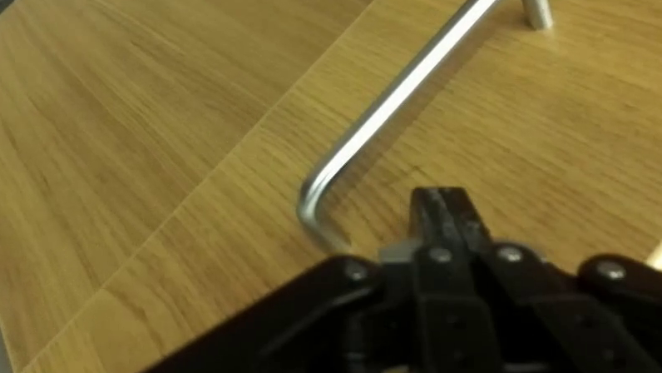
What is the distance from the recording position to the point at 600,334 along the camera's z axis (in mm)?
97

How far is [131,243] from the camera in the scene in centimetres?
38.3

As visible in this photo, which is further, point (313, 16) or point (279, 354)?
point (313, 16)

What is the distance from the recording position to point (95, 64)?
0.53 m

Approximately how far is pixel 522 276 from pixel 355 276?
0.03 m

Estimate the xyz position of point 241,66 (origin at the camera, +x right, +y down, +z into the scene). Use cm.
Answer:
(-6.2, -8.4, 41.9)

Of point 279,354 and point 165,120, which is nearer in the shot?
point 279,354

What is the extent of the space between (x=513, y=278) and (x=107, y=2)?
570 mm

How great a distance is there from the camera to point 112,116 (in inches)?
18.66

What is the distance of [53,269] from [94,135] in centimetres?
11.4

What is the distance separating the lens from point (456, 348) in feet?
0.31

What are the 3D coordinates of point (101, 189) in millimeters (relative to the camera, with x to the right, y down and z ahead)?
(-162, 2, 431)

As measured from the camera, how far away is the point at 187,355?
99 mm

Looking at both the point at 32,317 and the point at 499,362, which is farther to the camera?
the point at 32,317

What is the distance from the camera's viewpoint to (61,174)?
18.47 inches

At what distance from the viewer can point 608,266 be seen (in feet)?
0.40
